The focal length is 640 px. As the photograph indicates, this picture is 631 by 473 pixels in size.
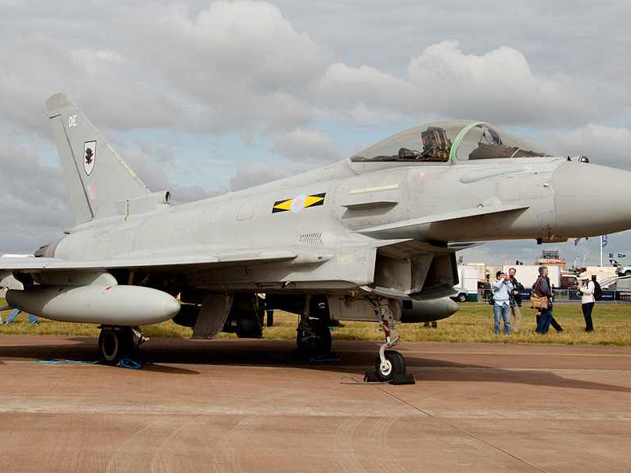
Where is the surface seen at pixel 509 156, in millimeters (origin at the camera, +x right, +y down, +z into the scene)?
(2435, -1011, 8241)

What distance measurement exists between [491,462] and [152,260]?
6241 mm

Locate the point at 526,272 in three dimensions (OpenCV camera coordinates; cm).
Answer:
(1892, 328, 5902)

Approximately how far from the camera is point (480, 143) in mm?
8479

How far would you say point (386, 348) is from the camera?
8733mm

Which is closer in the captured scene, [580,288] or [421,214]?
[421,214]

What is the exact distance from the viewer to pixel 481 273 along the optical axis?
65348 millimetres

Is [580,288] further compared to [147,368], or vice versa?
[580,288]

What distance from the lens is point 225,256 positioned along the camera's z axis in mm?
9252

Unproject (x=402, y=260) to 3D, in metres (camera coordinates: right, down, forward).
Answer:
(1.21, 0.34, 9.01)

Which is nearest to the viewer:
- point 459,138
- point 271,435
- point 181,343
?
point 271,435

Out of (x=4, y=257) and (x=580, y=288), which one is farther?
(x=580, y=288)

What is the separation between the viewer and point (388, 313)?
28.9ft

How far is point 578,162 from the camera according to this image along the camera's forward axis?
777cm

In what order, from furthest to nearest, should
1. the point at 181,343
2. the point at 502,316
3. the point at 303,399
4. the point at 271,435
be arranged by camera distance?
the point at 502,316, the point at 181,343, the point at 303,399, the point at 271,435

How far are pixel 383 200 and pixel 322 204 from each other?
104 cm

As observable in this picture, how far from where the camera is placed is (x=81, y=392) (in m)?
7.32

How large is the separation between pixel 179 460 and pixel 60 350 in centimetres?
886

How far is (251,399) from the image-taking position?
7115 mm

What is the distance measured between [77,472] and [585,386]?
23.0 ft

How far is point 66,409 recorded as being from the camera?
6.26 meters

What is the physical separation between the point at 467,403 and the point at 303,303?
4.60 meters

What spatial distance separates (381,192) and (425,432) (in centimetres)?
386
